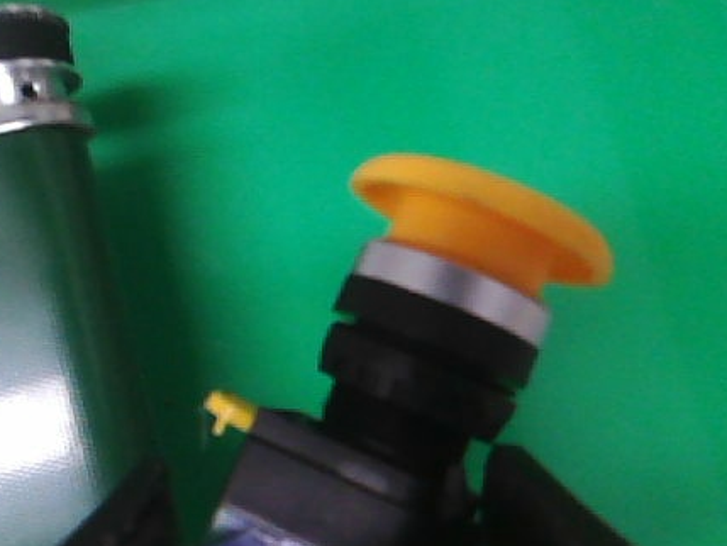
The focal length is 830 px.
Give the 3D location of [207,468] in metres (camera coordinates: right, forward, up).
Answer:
(-0.043, 0.229, -0.054)

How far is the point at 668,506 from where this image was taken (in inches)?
9.85

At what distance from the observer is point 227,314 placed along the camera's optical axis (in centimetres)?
23.7

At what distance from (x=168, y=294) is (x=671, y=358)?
0.495 ft

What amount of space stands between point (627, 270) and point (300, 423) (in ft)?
0.578

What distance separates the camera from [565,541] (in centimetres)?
8.7

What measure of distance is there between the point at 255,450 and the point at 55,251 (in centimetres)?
8.5

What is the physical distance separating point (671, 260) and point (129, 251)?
16.2 cm

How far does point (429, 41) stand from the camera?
10.17 inches

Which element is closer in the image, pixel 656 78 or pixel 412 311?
pixel 412 311

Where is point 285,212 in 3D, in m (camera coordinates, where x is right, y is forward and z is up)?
(-0.023, 0.244, 0.018)

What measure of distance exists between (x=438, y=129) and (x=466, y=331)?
0.157 m

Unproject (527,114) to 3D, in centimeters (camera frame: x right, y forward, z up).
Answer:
(5.0, 26.0, 4.8)

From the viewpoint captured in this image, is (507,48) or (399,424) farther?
(507,48)

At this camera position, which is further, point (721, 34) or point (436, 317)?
point (721, 34)

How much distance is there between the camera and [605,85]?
0.868ft

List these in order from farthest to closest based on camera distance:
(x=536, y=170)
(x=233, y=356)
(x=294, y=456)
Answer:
(x=536, y=170)
(x=233, y=356)
(x=294, y=456)

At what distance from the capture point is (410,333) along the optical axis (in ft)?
0.350

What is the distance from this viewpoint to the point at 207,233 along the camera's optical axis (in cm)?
23.9

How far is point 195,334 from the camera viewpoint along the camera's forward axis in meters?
0.235

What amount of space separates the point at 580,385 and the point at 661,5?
4.80 inches

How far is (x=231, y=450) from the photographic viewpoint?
0.230 metres

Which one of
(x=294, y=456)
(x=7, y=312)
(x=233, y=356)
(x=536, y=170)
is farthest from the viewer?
(x=536, y=170)
